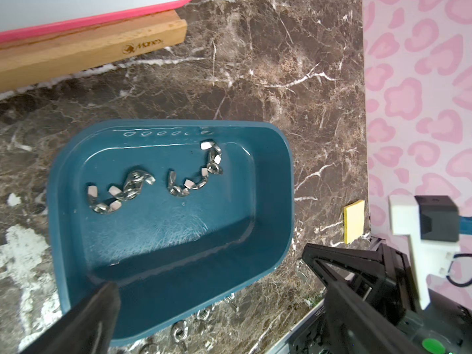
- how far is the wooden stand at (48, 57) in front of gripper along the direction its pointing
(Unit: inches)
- The along-axis distance from the fingertips to the wooden stand at (48, 57) works out to 3.8in.
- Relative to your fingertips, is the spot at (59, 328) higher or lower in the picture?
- In the picture, the spot at (59, 328) appears lower than the fingertips.
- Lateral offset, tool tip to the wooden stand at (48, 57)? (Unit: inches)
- The arm's lateral step to align the jaws with the wooden stand at (48, 57) is 4.4in left.
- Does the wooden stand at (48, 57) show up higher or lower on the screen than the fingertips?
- The wooden stand at (48, 57) is higher in the 2D image.
